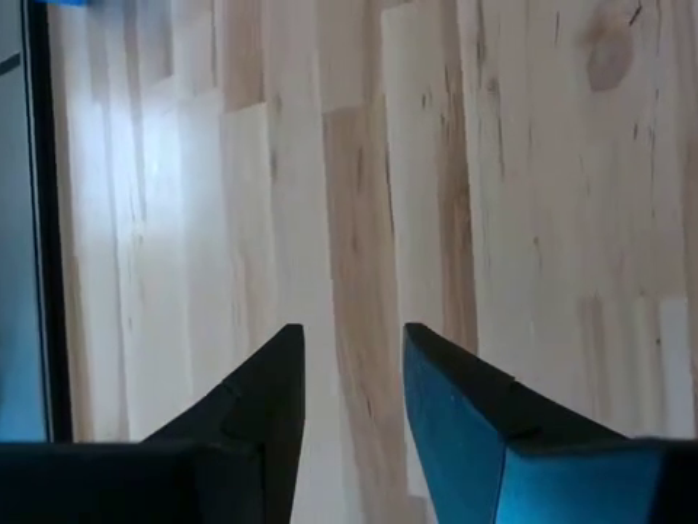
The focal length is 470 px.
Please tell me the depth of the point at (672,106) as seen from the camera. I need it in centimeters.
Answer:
20.7 cm
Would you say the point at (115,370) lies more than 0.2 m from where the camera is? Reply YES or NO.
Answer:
YES
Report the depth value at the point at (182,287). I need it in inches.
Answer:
14.3 in
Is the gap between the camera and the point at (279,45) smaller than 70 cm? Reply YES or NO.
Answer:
YES
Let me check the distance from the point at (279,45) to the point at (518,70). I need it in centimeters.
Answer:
15.5 cm
